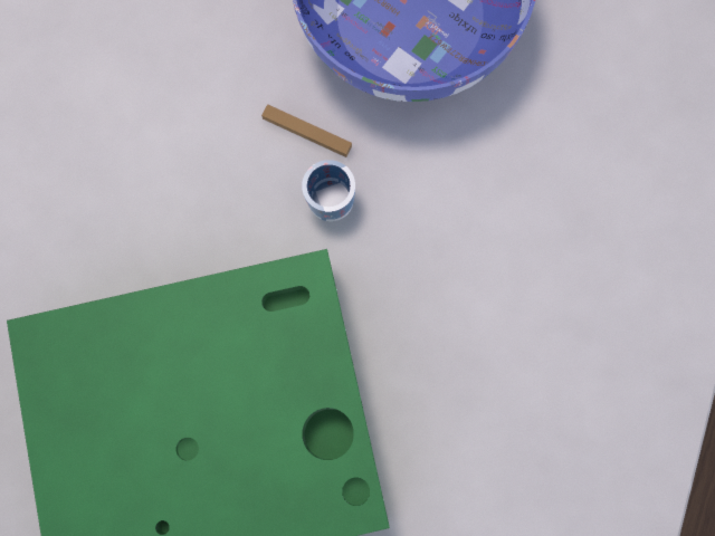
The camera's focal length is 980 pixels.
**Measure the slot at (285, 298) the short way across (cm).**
1.3 cm.

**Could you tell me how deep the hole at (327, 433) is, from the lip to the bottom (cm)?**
2.4 cm.

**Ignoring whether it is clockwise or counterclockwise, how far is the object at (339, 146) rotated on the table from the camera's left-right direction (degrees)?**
26°.

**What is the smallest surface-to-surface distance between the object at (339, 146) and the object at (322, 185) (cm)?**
1.6 cm.

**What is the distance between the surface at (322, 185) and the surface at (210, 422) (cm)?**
18.9 cm.

